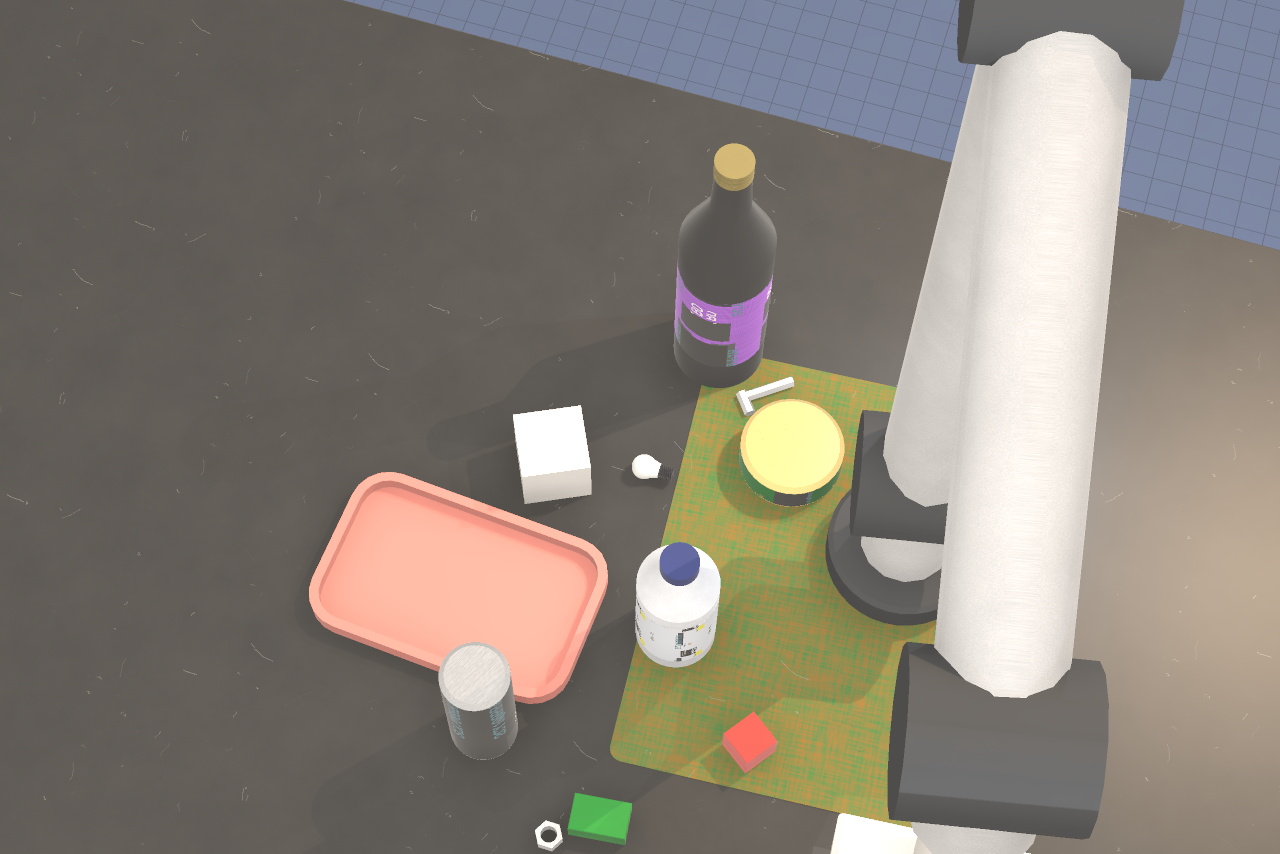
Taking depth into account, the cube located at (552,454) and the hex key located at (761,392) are 0.19 m apart.
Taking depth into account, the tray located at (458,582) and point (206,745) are 0.24 m apart.
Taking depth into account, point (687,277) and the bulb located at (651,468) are 0.18 m apart.
